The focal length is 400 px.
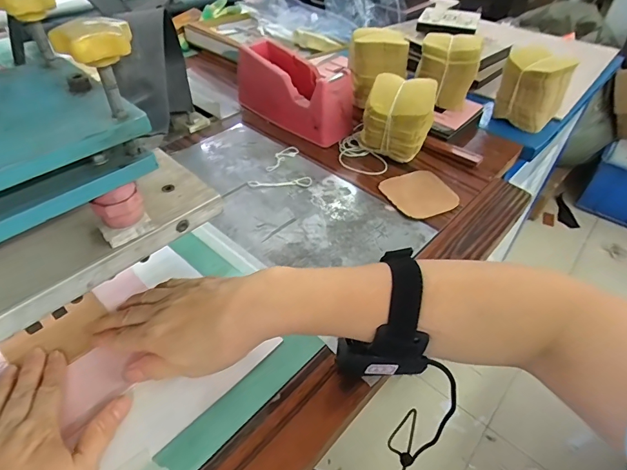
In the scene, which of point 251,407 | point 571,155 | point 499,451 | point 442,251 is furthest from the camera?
point 571,155

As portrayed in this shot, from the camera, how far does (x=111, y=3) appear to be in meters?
0.566

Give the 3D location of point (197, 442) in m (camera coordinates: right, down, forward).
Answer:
(-0.085, 0.152, 0.292)

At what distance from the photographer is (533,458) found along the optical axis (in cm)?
101.2

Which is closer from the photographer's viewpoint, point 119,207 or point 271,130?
point 119,207

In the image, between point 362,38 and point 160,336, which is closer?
point 160,336

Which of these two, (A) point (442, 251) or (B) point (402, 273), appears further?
(A) point (442, 251)

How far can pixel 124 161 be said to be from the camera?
10.02 inches

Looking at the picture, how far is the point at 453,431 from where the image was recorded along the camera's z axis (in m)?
1.031

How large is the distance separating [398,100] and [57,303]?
411mm

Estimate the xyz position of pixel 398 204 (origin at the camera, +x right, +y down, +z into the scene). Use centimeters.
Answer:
(10.4, -3.8, 48.4)

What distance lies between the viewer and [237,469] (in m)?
0.285

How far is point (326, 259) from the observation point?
425 mm

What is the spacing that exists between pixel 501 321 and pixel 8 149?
1.045 feet

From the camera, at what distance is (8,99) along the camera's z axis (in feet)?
0.822

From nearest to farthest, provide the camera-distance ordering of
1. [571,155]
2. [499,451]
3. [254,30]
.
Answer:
[254,30] → [499,451] → [571,155]

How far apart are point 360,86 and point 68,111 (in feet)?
1.439

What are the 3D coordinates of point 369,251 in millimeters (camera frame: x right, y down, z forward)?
(61, 18, 434)

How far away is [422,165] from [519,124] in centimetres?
19.1

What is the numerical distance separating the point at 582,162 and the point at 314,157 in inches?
67.57

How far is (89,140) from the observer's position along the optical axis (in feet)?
0.741

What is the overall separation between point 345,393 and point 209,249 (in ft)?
0.678

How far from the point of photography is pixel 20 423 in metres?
0.267
